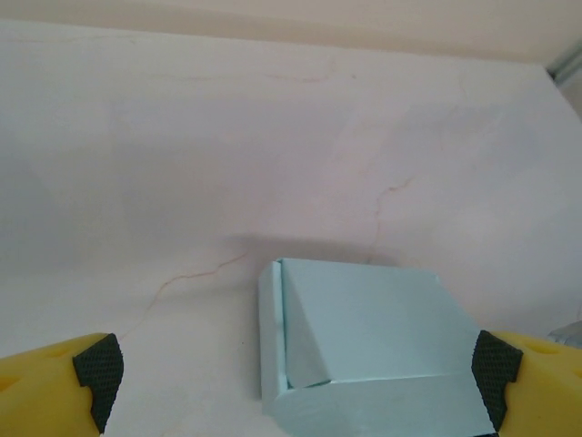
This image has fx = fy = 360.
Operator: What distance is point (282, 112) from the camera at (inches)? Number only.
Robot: 15.9
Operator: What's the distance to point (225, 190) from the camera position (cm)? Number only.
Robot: 33.7
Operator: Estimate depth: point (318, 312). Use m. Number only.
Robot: 0.225
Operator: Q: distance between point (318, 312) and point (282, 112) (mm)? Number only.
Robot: 255
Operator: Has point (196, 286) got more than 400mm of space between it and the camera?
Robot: no
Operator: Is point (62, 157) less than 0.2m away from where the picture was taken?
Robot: no
